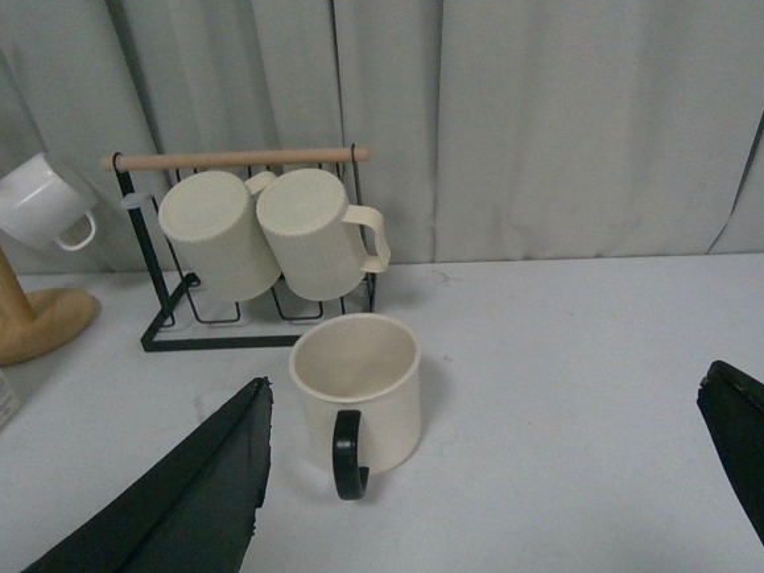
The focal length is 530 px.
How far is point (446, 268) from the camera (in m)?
0.648
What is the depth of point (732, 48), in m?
0.489
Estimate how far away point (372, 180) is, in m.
0.573
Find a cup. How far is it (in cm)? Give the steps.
Pixel: (356, 362)
Opposite edges: (342, 316), (387, 469)
Apparent size = sqrt((387 - 342)^2 + (469 - 316)^2) = 159 px
Real size: about 12.0 cm
Depth = focal length * real size / apparent size = 530 * 12.0 / 159 = 40.0 cm
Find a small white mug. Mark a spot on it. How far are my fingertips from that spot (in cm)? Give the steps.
Where the fingertips would meet: pixel (463, 380), depth: about 10.0 cm
Small white mug: pixel (45, 197), depth: about 48.9 cm
Forward = object depth - fingertip depth = 48.9 - 10.0 = 38.9 cm
Right of the fingertips: about -36.2 cm
Down from the fingertips: about -8.4 cm
Total distance = sqrt(forward^2 + right^2 + down^2) = sqrt(38.9^2 + (-36.2)^2 + (-8.4)^2) = 53.8 cm
